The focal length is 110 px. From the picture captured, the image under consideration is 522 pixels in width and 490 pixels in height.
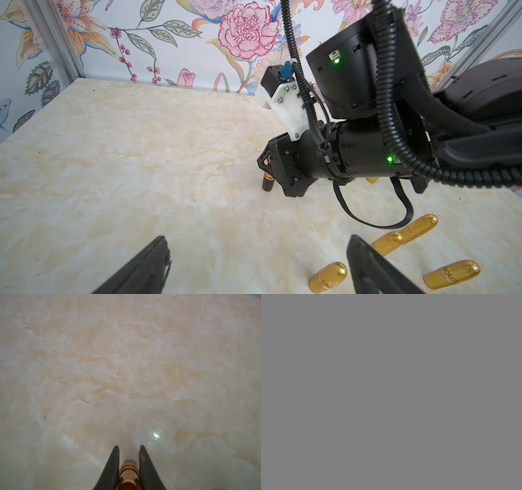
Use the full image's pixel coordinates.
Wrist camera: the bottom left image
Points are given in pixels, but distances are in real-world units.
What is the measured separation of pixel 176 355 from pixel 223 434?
0.371 feet

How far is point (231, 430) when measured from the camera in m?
0.144

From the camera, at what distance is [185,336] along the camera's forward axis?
176 mm

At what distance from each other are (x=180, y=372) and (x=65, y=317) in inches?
7.86

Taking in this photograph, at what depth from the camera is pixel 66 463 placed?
0.441ft

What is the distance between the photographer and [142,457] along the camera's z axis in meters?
0.084

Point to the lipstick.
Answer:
(129,469)

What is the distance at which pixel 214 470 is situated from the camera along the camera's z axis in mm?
133

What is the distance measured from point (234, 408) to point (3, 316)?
0.377 metres

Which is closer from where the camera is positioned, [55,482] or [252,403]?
[55,482]

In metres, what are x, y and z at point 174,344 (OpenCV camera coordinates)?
(0.068, -0.068, 0.172)

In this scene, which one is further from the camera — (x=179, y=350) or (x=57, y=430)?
(x=179, y=350)

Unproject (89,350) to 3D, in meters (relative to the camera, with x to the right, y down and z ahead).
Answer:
(-0.062, -0.058, 0.169)

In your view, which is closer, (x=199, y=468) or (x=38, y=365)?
(x=199, y=468)

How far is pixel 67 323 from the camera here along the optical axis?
180 millimetres

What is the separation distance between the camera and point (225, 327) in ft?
0.590

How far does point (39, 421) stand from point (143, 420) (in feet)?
0.439

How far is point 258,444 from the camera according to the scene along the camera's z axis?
14.0 centimetres
